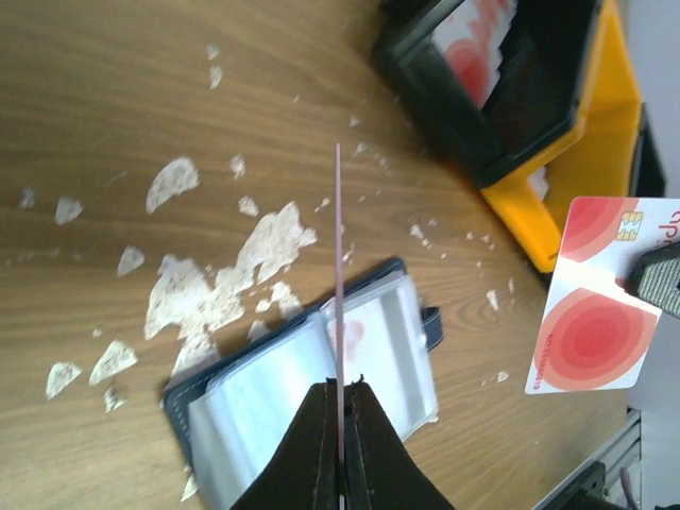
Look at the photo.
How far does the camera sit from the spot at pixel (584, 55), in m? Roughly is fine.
0.27 m
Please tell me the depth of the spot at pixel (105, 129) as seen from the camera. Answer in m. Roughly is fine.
0.15 m
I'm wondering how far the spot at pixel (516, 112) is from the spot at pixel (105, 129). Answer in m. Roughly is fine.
0.25 m
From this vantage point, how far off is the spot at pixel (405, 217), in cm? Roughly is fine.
27 cm
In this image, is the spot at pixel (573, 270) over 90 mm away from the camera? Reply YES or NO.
YES
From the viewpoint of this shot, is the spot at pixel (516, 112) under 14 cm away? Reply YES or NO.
NO
